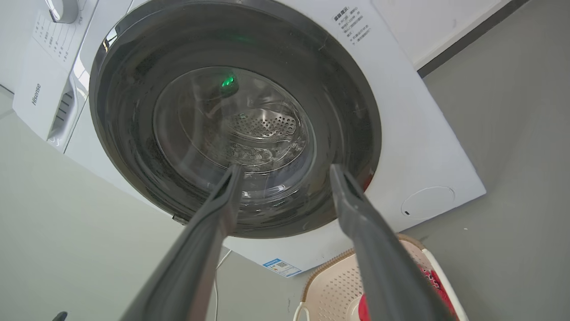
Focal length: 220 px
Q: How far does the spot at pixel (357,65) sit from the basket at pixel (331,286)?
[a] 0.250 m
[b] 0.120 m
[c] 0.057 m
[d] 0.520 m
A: d
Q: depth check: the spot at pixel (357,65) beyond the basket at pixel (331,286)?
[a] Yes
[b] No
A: b
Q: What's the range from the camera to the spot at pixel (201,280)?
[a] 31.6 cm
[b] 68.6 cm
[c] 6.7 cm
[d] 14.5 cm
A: c
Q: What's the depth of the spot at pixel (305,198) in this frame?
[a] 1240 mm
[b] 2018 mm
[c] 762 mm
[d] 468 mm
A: d
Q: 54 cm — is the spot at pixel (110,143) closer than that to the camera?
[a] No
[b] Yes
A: b
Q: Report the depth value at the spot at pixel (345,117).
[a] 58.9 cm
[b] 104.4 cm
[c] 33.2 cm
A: c
